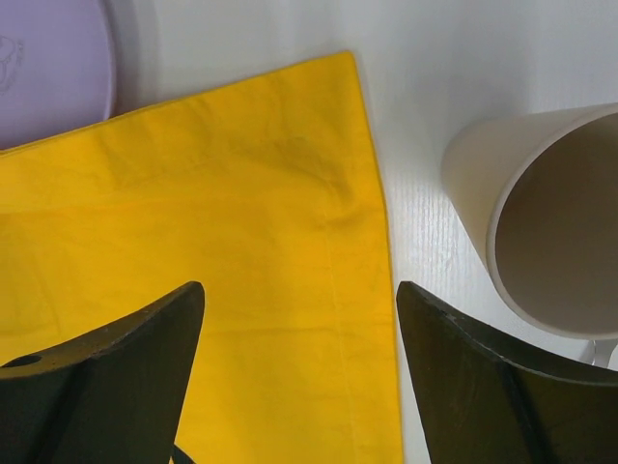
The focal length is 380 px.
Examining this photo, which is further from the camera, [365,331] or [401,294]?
[365,331]

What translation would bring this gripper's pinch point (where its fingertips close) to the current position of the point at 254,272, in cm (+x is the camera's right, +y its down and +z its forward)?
(-3.7, 0.8, 13.7)

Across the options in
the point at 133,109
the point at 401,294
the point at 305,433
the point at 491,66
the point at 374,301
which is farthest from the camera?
the point at 305,433

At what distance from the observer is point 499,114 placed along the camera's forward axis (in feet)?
0.771

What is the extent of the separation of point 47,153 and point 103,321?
0.139m

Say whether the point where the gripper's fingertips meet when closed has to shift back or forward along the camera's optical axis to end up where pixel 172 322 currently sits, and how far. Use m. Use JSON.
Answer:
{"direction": "back", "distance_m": 0.037}

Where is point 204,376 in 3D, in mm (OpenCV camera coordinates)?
(-90, 122, 324)

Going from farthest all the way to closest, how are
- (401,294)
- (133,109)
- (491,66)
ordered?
(133,109) → (491,66) → (401,294)

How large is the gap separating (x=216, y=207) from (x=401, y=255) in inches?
5.39

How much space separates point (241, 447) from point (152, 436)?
0.292 m

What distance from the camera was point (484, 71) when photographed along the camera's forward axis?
8.96 inches

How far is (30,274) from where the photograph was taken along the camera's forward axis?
0.302 meters

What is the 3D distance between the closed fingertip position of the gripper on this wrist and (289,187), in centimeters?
12.4

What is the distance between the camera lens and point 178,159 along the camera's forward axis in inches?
10.25

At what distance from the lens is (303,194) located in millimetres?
262

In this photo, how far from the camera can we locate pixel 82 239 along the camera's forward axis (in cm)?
28.8

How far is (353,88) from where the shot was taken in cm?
23.6

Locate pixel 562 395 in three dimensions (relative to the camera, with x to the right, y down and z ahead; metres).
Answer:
(0.037, 0.023, 0.054)

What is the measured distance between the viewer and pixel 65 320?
1.033 ft

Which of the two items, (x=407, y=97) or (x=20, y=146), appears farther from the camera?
(x=20, y=146)

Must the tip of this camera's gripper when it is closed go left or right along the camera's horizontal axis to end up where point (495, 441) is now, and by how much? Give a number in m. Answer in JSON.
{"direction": "right", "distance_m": 0.041}

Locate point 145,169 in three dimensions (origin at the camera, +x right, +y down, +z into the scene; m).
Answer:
(-0.115, -0.046, 0.265)

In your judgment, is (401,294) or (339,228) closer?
(401,294)

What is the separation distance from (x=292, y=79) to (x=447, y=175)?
113mm

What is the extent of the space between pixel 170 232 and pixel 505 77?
24.7 cm

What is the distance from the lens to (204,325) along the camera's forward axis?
12.05 inches

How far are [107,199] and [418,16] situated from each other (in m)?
0.241
